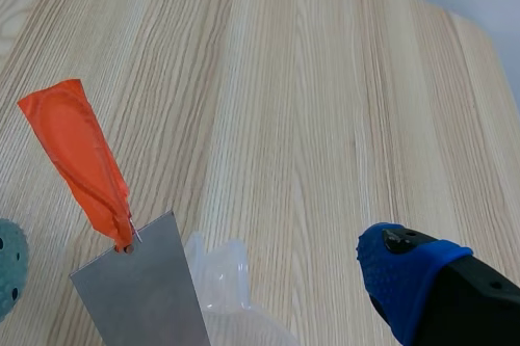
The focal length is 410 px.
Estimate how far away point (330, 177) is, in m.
0.36
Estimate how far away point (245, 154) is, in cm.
34.3
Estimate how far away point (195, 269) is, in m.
0.28
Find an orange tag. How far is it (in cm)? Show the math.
Location: (60, 115)
Opposite edges: (47, 88), (126, 246)
Span in pixels = √((126 − 47)² + (246 − 88)²) = 177 px
Real span ≈ 5.5 cm
Distance from the camera = focal length × real span / span in pixels = 410 × 5.5 / 177 = 12.7 cm
